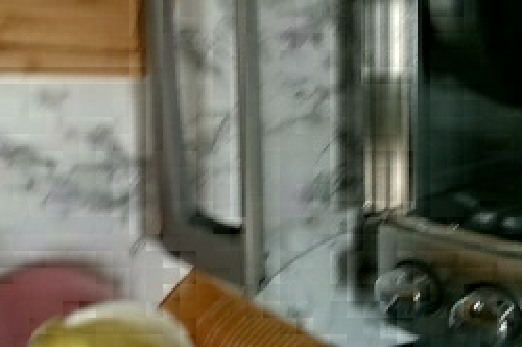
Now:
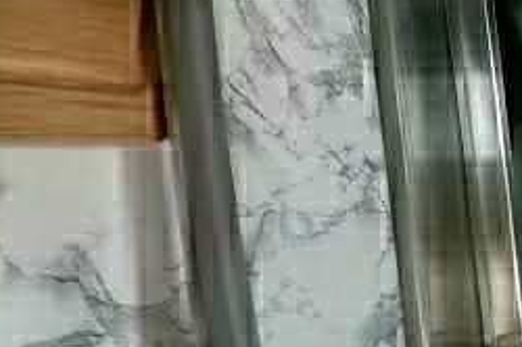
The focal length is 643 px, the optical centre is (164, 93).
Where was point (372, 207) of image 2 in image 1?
[321, 116]
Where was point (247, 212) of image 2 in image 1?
[213, 113]
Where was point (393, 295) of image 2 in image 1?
[333, 172]
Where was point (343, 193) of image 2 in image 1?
[297, 107]
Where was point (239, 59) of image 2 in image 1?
[214, 27]
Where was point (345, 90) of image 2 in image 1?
[304, 44]
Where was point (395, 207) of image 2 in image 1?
[343, 119]
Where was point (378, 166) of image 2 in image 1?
[329, 91]
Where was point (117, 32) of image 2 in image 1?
[127, 23]
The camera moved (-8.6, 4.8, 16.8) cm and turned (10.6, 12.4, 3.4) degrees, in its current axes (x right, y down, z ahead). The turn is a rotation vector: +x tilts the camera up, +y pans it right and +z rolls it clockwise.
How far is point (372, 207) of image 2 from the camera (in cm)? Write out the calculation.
In image 1: (321, 116)
Lens distortion: small
With the camera's turn undone = (321, 116) rotated by (-10.6, -12.4, -3.4) degrees = (185, 230)
Parallax in x = 185 - 372 = -187 px
Pixels from centre = 185 - 164 = 21 px
Depth = (focal length · move right - pixels from centre · move ahead) / parallax = (643 · (-8.6) - 21 · 16.8) / (-187) = (-5529.8 - 352.8) / (-187) = -5882.6 / (-187) = 31.5 cm
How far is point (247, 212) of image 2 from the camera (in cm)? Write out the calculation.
In image 1: (213, 113)
Lens distortion: small
With the camera's turn undone = (213, 113) rotated by (-10.6, -12.4, -3.4) degrees = (77, 236)
Parallax in x = 77 - 247 = -170 px
Pixels from centre = 77 - 164 = -87 px
Depth = (focal length · move right - pixels from centre · move ahead) / parallax = (643 · (-8.6) - (-87) · 16.8) / (-170) = (-5529.8 - (-1461.6)) / (-170) = -4068.2 / (-170) = 23.9 cm
